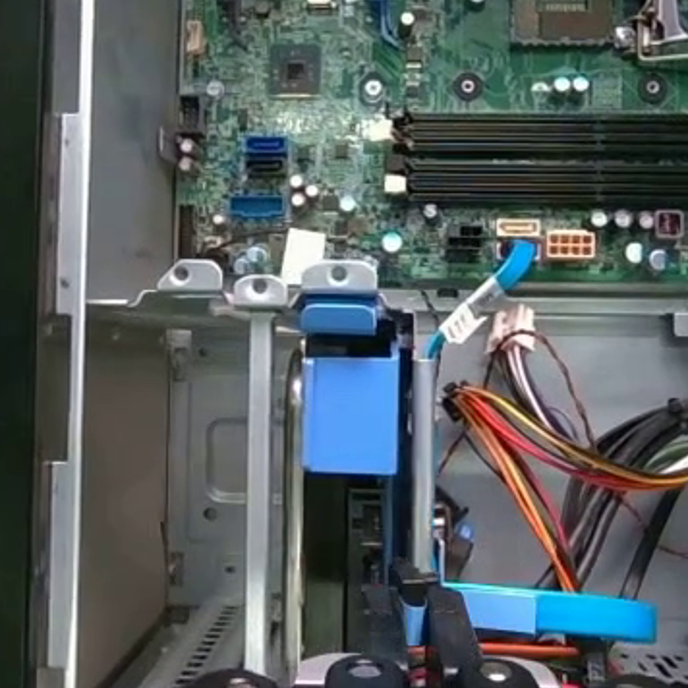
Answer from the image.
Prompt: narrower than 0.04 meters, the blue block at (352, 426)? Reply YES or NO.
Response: YES

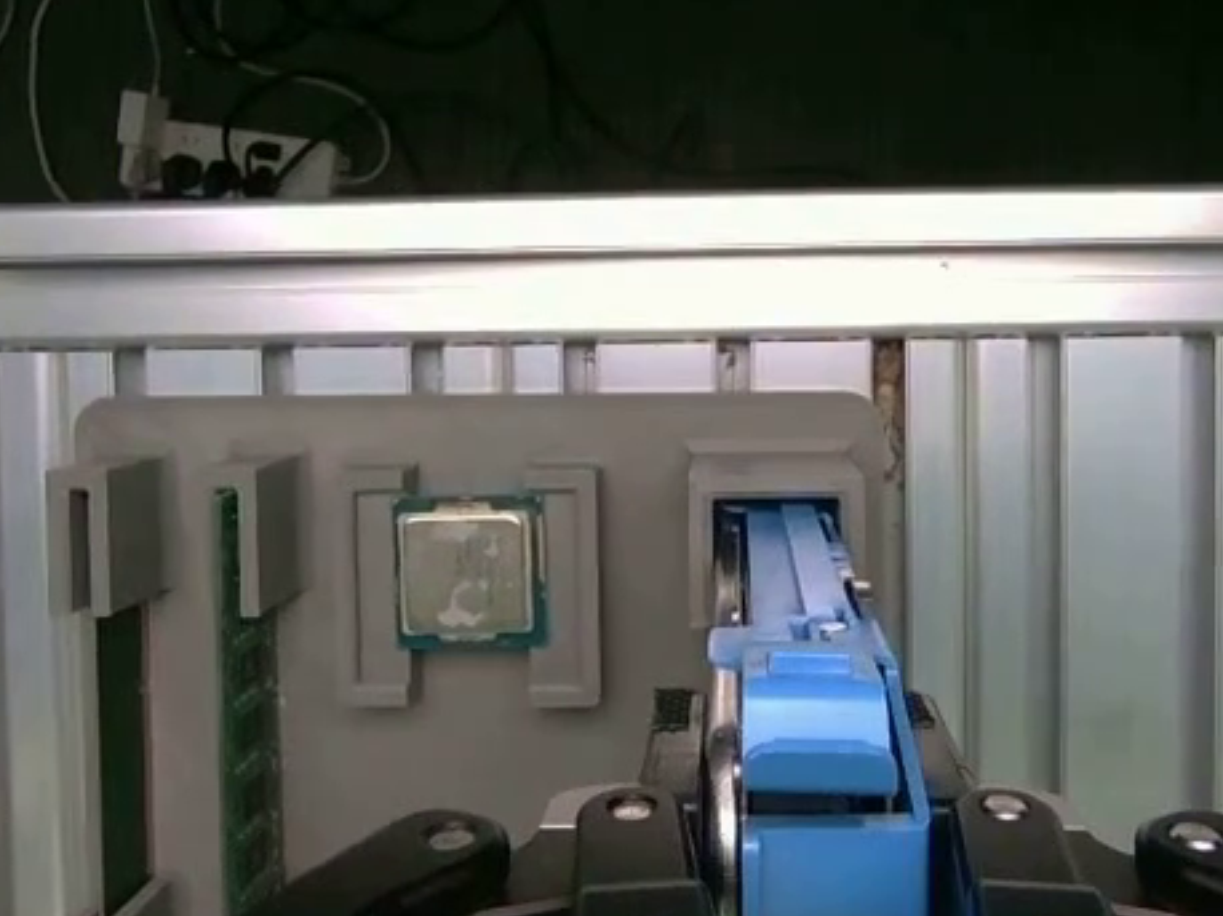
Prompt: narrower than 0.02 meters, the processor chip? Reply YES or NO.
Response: NO

